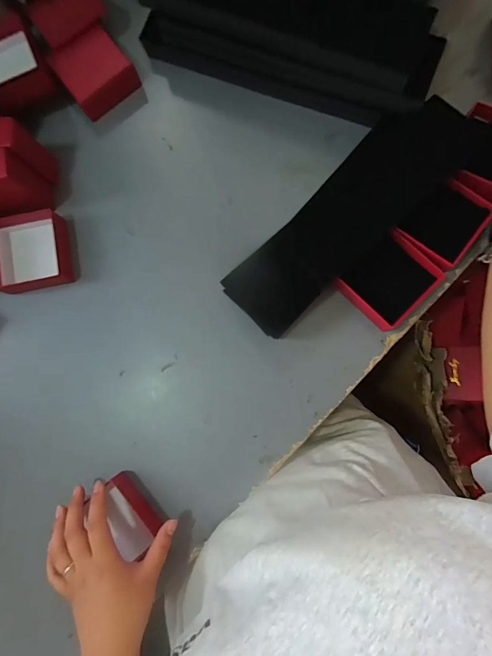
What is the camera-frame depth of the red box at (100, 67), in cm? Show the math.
Edge pixels: (72, 41), (119, 103)
Actual size across the line of sight ≈ 10.2 cm
Apparent size = sqrt((119 - 72)^2 + (103 - 41)^2) = 78 px
Focal length ≈ 340 px
Depth = focal length * actual size / apparent size = 340 * 10.2 / 78 = 44.5 cm
